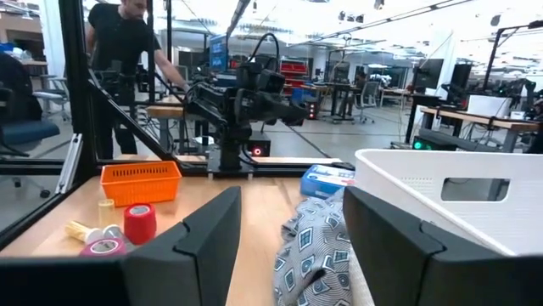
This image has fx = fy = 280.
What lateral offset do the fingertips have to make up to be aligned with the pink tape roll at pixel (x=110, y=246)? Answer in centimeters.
left: 22.1

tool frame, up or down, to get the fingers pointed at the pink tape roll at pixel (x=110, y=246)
down

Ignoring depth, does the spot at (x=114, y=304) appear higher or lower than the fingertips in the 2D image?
lower

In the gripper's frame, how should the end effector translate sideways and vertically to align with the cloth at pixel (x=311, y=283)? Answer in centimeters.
right: 2.8 / down: 14.8

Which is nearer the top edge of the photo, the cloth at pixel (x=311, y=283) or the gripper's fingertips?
the gripper's fingertips

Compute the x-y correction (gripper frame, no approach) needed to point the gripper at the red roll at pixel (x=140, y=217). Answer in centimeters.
left: 21.7 / down: 19.5

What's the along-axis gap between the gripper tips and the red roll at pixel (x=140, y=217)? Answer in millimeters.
273

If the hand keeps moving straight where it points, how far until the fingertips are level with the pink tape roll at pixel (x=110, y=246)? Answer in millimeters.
195

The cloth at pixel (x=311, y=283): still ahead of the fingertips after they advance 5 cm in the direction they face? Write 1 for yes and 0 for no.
1

